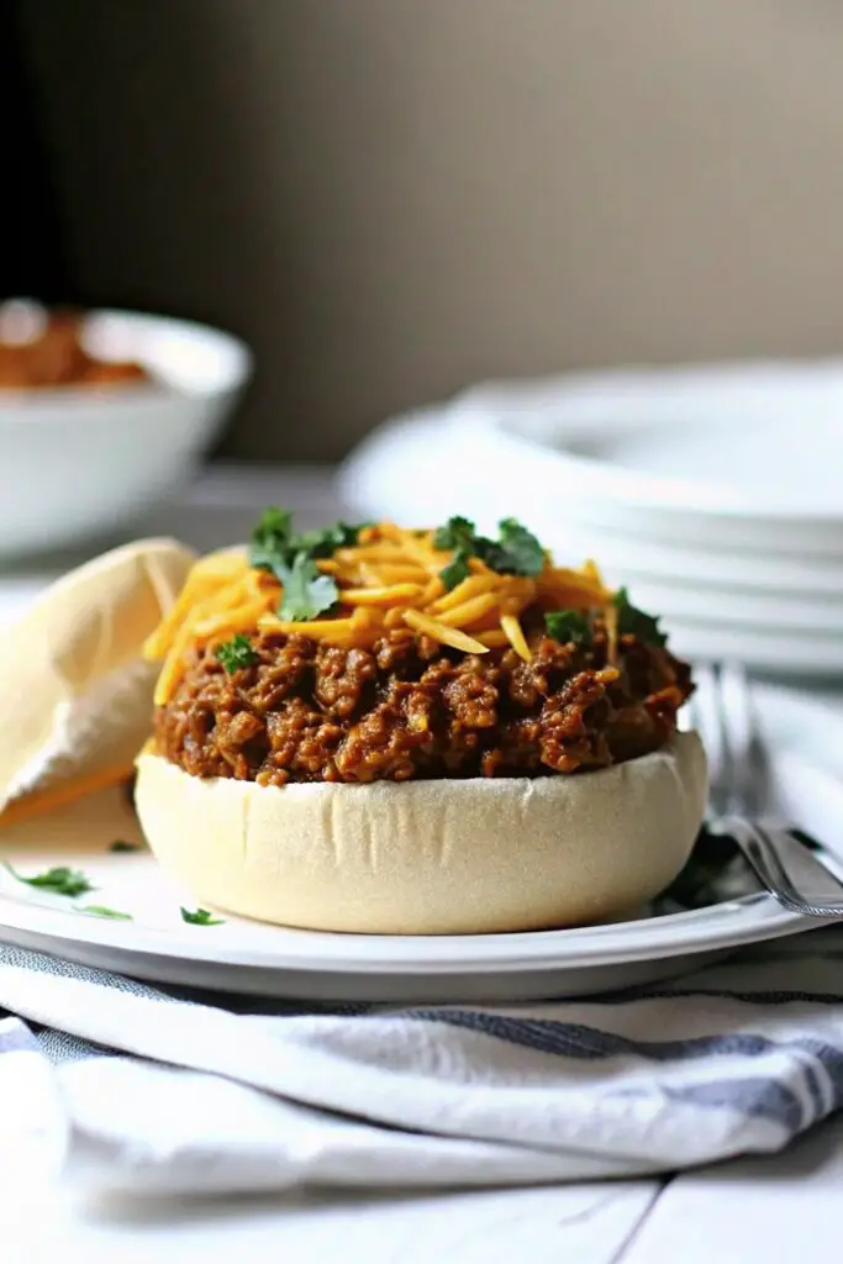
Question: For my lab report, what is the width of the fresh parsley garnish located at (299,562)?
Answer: 0.02 meters or so.

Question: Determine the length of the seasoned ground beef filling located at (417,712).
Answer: 0.10 meters or so.

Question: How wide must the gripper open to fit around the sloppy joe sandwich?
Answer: I'd say 0.10 meters.

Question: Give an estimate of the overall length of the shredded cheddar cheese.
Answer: It's 0.08 meters long.

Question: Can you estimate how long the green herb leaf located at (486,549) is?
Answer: 0.02 meters or so.

